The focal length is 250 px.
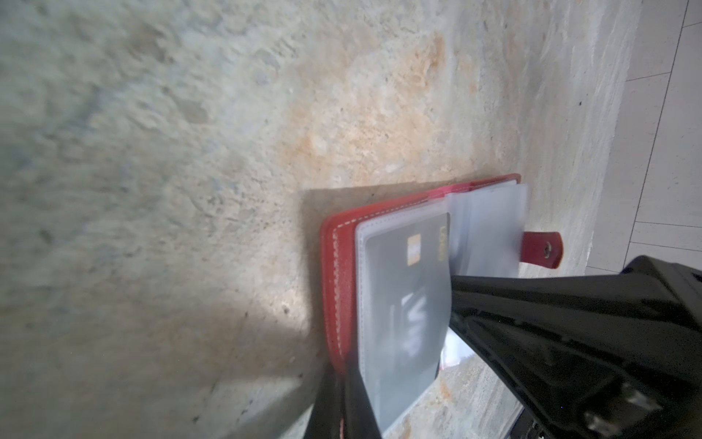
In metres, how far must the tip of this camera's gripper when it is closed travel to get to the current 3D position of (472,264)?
0.093

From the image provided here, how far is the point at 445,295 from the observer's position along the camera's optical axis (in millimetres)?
123

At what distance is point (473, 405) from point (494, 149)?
192 mm

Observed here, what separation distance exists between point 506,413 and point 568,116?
303 mm

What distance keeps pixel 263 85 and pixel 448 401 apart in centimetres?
20.3

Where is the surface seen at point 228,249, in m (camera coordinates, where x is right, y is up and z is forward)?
(-0.028, -0.004, 0.063)

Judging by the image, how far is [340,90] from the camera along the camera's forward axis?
0.250 ft

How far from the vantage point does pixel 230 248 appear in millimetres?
63

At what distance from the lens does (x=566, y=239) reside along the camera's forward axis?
329 millimetres

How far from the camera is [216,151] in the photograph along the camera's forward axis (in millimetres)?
58

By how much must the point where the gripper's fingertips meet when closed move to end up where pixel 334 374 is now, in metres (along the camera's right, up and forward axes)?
(-0.001, 0.005, -0.009)

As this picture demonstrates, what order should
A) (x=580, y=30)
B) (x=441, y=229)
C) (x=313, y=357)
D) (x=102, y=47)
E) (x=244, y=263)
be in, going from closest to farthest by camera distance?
(x=102, y=47), (x=244, y=263), (x=313, y=357), (x=441, y=229), (x=580, y=30)

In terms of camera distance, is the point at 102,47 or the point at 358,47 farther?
the point at 358,47

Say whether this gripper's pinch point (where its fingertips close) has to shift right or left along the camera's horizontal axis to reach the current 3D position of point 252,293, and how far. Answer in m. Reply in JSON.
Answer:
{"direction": "left", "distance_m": 0.023}

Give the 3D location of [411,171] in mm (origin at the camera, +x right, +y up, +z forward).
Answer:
(31, 24, 104)

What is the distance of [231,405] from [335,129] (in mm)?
83

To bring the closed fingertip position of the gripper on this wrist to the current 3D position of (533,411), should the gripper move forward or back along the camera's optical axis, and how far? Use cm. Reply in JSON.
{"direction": "forward", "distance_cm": 2.2}

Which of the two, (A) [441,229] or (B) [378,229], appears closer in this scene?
(B) [378,229]

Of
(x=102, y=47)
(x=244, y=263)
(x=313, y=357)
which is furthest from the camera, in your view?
(x=313, y=357)

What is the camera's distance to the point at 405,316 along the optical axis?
4.10 inches

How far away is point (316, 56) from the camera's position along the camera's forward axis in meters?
0.069

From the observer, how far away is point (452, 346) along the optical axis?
0.145 metres

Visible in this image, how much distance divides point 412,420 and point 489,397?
0.138 metres

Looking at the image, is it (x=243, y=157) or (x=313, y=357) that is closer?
(x=243, y=157)

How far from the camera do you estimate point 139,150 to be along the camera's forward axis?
50 millimetres

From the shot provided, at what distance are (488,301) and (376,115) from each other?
0.306 ft

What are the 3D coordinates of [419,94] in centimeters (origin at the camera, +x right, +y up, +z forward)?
(3.3, 5.2, 10.0)
